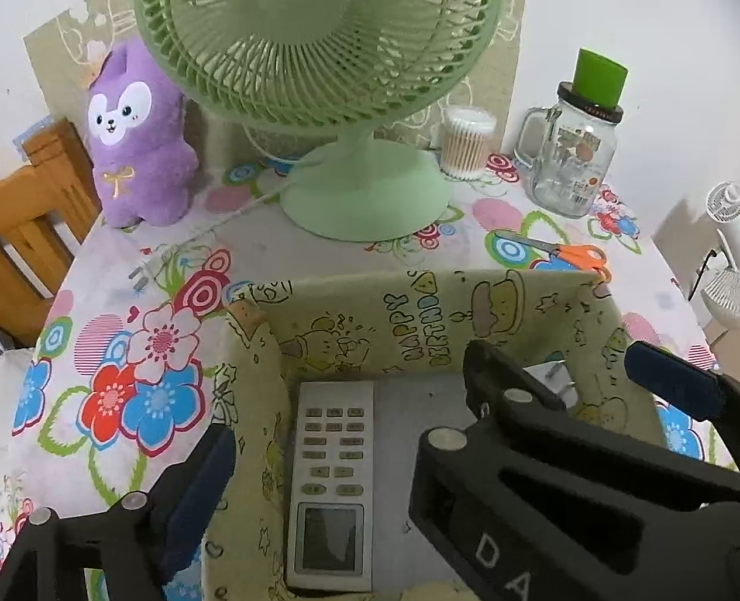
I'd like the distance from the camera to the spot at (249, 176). 40.5 cm
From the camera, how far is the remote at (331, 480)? 17.5 cm
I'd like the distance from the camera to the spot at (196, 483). 7.5 cm
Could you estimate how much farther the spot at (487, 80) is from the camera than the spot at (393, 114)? 15.2 cm
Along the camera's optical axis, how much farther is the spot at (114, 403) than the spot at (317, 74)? 4.8 cm
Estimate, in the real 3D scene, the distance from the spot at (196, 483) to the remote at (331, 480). 11.5 cm
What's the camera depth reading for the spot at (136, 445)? 20.5 cm
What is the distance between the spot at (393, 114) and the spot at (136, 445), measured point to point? 29.8 cm
